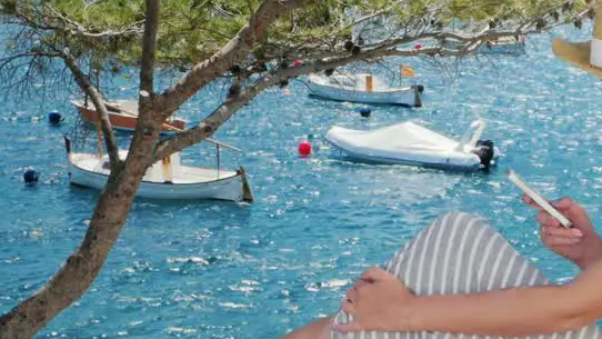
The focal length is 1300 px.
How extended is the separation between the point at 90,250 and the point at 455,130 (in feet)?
64.4

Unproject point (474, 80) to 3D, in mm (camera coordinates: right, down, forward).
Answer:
(4093, -2089, 30625)

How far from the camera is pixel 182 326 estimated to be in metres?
14.7

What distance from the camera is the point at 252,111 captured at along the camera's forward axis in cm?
2659

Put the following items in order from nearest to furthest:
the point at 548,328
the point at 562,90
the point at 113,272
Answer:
the point at 548,328
the point at 113,272
the point at 562,90

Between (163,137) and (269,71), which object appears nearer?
(269,71)

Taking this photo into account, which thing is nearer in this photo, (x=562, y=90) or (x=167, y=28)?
(x=167, y=28)

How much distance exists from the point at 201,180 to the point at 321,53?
12.5 metres

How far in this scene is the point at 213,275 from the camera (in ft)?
53.6

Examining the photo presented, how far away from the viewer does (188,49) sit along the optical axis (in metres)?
7.04

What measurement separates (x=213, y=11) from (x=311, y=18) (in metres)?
0.53

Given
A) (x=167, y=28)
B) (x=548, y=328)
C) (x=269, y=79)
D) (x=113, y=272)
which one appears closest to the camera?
(x=548, y=328)

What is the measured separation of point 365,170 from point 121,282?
21.0 ft

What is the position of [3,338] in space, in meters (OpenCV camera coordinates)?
(-1.16, 0.66, 5.06)

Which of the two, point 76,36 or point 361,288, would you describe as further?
point 76,36

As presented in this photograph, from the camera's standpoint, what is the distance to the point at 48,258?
16.8 meters

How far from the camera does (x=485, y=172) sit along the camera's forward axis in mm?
21015

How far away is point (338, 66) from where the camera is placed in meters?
6.65

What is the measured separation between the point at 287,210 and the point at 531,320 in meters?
17.3

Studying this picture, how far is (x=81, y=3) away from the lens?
7097 millimetres

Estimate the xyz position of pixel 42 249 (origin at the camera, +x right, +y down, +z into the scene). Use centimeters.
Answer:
(-340, 106, 1711)

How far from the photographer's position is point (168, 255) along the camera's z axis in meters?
17.0

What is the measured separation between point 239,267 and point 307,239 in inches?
57.0
